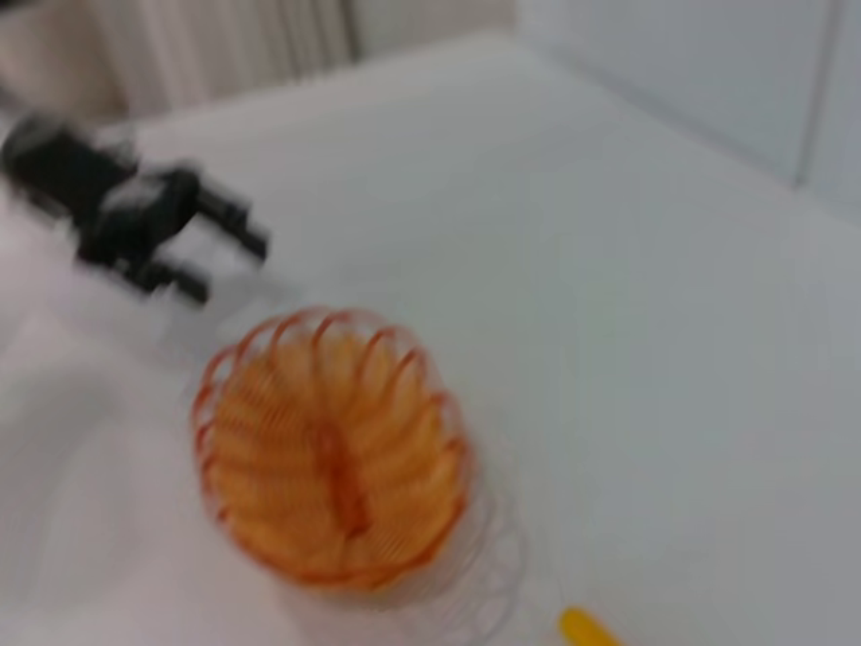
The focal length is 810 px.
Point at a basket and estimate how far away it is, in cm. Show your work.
Pixel: (332, 450)
Opposite edges: (202, 484), (460, 419)
Size in the image = sqrt((460 - 202)^2 + (484 - 419)^2) = 266 px
True size ≈ 14.0 cm
Depth = focal length * true size / size in the image = 810 * 14.0 / 266 = 42.6 cm
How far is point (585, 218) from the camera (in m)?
0.587
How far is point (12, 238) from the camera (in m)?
0.646
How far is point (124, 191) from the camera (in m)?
0.457
